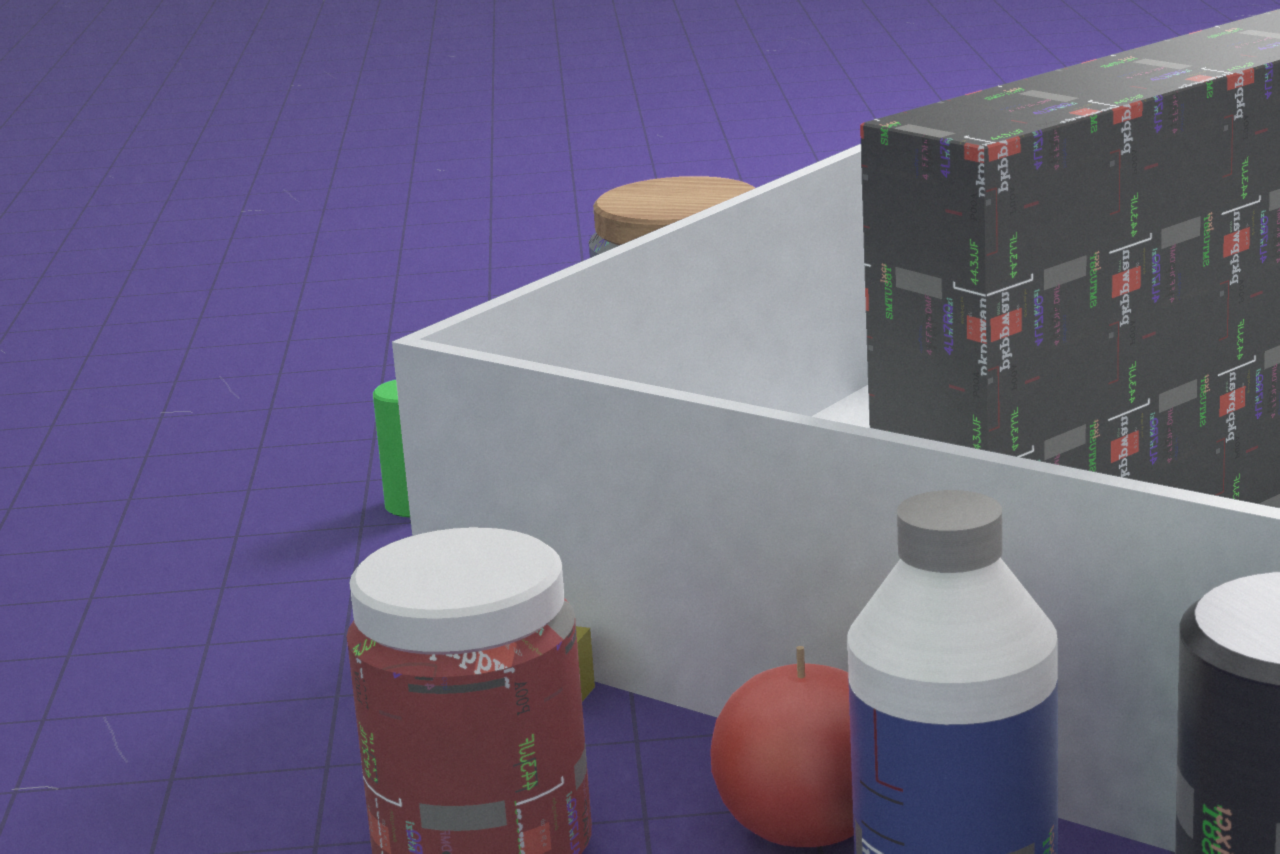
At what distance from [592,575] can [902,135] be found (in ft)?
0.65

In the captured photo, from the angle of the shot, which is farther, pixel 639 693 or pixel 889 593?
pixel 639 693

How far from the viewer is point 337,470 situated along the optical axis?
1.10 metres

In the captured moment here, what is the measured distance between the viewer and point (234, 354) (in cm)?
127.7

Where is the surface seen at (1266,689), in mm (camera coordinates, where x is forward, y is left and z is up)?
(598, -158, -66)

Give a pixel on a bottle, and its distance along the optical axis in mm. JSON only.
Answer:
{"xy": [953, 694], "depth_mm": 668}

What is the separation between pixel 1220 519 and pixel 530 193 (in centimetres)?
90.7

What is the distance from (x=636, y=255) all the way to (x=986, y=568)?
1.151 ft

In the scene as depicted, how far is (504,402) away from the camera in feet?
2.84

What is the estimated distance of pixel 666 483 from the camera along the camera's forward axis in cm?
83.0

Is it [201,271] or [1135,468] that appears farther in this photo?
[201,271]

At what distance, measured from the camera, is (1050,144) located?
2.574 feet

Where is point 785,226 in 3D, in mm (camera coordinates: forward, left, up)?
(1079, -66, 91)

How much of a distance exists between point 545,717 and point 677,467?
0.13 m

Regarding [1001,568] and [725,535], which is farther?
[725,535]

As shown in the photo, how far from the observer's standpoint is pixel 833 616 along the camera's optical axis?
0.80 m

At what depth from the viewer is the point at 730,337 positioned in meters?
1.06

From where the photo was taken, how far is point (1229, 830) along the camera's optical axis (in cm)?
61.9
